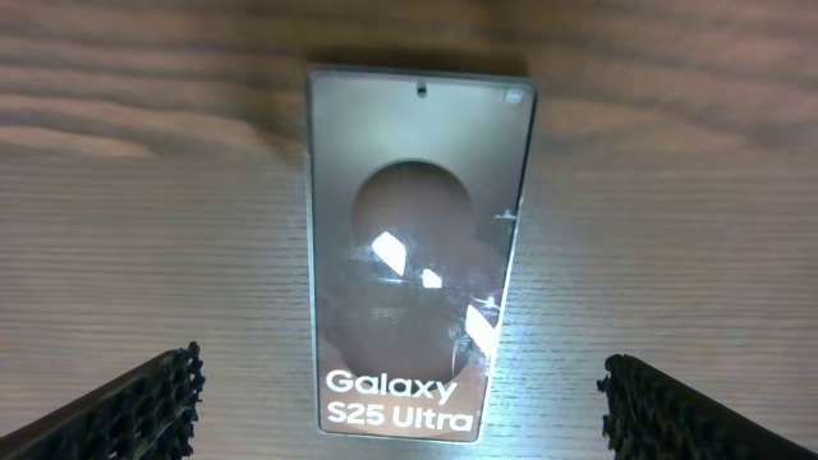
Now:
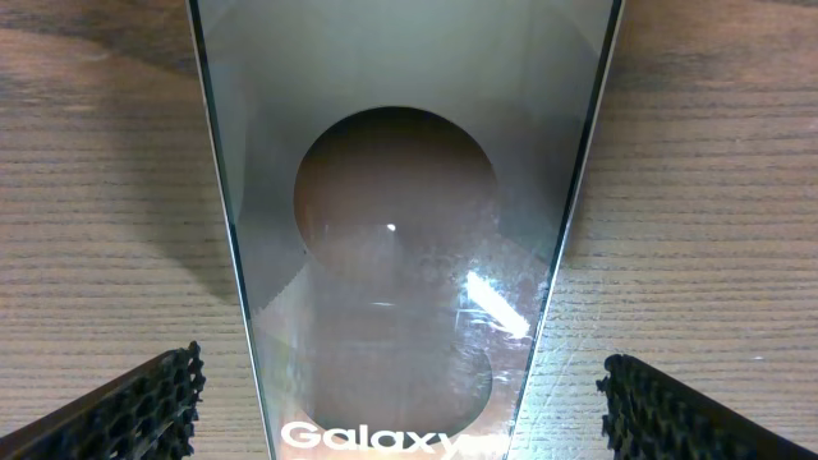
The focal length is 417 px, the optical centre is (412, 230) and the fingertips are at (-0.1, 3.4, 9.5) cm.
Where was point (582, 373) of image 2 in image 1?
[538, 342]
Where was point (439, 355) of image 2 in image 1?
[436, 321]
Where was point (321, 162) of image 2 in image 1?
[369, 190]
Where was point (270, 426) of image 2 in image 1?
[319, 373]
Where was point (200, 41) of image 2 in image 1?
[309, 123]
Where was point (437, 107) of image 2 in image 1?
[437, 161]
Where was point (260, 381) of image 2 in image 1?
[317, 338]
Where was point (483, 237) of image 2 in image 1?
[465, 238]
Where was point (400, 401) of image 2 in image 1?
[410, 356]
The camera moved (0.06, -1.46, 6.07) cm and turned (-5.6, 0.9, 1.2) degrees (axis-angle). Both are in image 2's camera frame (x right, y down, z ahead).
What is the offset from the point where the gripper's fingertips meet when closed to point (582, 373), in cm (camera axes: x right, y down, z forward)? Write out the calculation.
In image 1: (538, 342)
Lens distortion: small
With the camera's turn undone = (538, 342) rotated by (5.6, -0.9, -1.2) degrees = (530, 296)
Disparity in y = 296 - 373 = -77 px
Pixels from centre = 296 - 230 = 66 px
Depth = (focal length × move down - pixels from centre × move ahead) / disparity = (417 × (-1.46) - 66 × 6.07) / (-77) = (-608.82 - 400.62) / (-77) = -1009.44 / (-77) = 13.1 cm
Right of the camera = (x - centre x) × depth / focal length = (582 - 412) × 13.1 / 417 = 5.3 cm
Down from the camera = (y - centre y) × depth / focal length = (373 - 230) × 13.1 / 417 = 4.5 cm
From the fingertips = (right, down, depth) - fingertips = (5.3, 4.5, 13.1) - (-0.1, 3.4, 9.5) = (5.4, 1.1, 3.6) cm
Would closing now pinch that exact spot? no
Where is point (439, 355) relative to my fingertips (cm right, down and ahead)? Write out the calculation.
In image 1: (436, 321)
Lens distortion: small
With the camera's turn undone = (436, 321) rotated by (5.6, -0.9, -1.2) degrees = (431, 279)
Disparity in y = 279 - 355 = -76 px
Pixels from centre = 279 - 230 = 49 px
Depth = (focal length × move down - pixels from centre × move ahead) / disparity = (417 × (-1.46) - 49 × 6.07) / (-76) = (-608.82 - 297.43) / (-76) = -906.25 / (-76) = 11.9 cm
Right of the camera = (x - centre x) × depth / focal length = (439 - 412) × 11.9 / 417 = 0.8 cm
Down from the camera = (y - centre y) × depth / focal length = (355 - 230) × 11.9 / 417 = 3.6 cm
From the fingertips = (right, down, depth) - fingertips = (0.8, 3.6, 11.9) - (-0.1, 3.4, 9.5) = (0.9, 0.2, 2.4) cm
Would closing now pinch that exact spot? no
